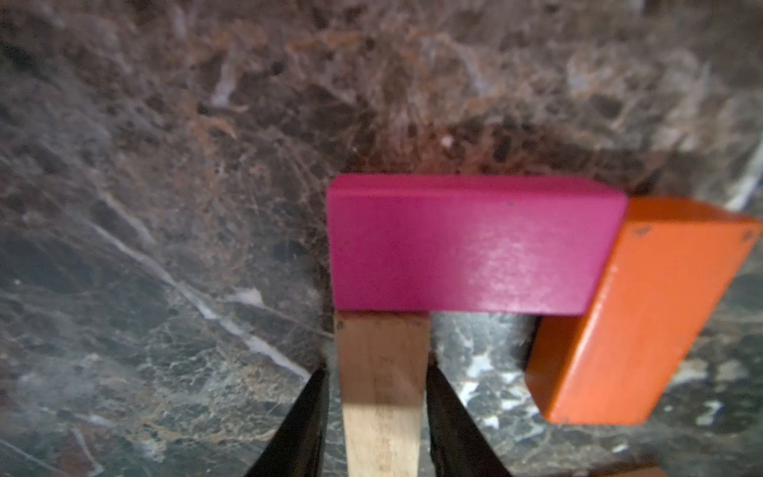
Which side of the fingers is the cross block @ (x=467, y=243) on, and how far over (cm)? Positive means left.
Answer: -2.0
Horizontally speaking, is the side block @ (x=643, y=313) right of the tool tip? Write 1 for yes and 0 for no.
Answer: 1
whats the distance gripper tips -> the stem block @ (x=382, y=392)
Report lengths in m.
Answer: 0.019
